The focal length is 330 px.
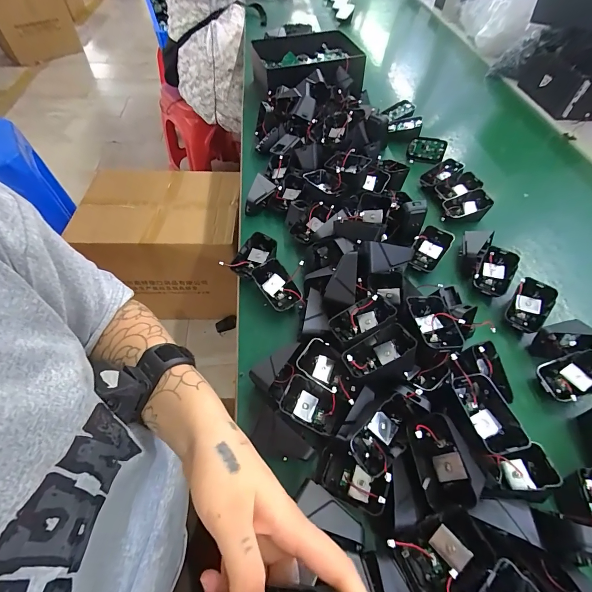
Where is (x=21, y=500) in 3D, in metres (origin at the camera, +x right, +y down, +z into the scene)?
(-0.141, 0.105, 0.172)

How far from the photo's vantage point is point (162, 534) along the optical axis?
343 millimetres

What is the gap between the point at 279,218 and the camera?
0.550 m

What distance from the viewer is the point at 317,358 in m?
0.374

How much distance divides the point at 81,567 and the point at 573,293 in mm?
859

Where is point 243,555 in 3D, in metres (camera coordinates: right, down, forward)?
(-0.029, 0.144, 0.185)

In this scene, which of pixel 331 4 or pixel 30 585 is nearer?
pixel 30 585

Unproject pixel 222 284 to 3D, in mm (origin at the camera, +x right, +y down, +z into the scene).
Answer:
(-244, -39, 1112)

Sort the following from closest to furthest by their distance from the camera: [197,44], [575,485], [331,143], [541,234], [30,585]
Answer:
[30,585] → [575,485] → [331,143] → [541,234] → [197,44]

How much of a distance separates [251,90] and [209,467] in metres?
0.928

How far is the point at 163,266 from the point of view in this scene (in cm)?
103.7

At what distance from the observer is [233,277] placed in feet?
3.552

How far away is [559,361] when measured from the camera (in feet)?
1.257

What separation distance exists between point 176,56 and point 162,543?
1.393m

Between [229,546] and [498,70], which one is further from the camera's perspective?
[498,70]

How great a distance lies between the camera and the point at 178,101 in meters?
1.334

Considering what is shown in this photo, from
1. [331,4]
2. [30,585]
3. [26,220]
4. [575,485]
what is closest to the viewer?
[30,585]

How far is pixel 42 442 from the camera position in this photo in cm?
18.1

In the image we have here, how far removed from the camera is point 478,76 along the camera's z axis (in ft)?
3.293

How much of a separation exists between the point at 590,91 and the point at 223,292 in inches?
43.01

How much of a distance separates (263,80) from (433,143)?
0.426 metres

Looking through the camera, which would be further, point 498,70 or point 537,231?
point 498,70

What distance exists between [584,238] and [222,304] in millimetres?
1005
